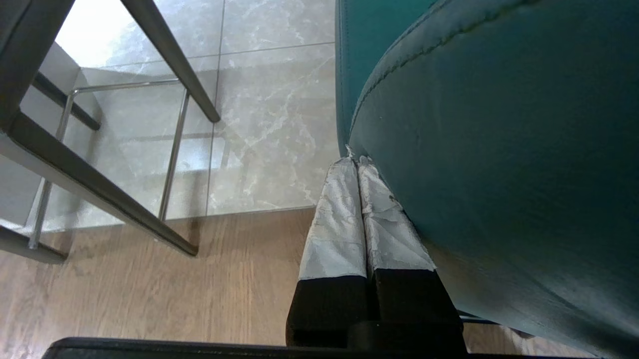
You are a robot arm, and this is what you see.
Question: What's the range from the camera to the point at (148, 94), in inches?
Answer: 41.9 in

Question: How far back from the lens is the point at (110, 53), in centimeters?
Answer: 115.2 cm

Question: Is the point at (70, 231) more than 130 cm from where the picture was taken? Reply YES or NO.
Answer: NO

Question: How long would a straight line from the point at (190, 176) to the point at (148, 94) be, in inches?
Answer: 14.3 in

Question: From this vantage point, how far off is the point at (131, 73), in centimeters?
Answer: 110.8 cm

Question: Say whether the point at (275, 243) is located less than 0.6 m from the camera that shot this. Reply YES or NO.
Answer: NO

